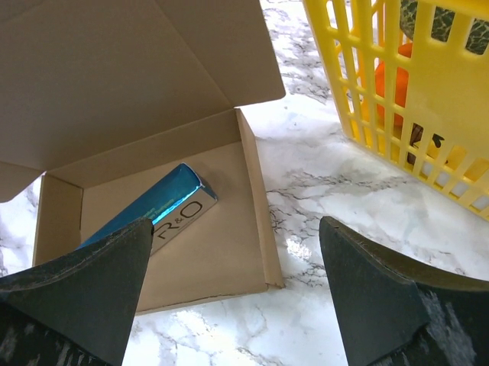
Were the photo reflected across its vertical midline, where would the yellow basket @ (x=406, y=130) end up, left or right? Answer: left
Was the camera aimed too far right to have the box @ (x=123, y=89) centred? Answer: yes
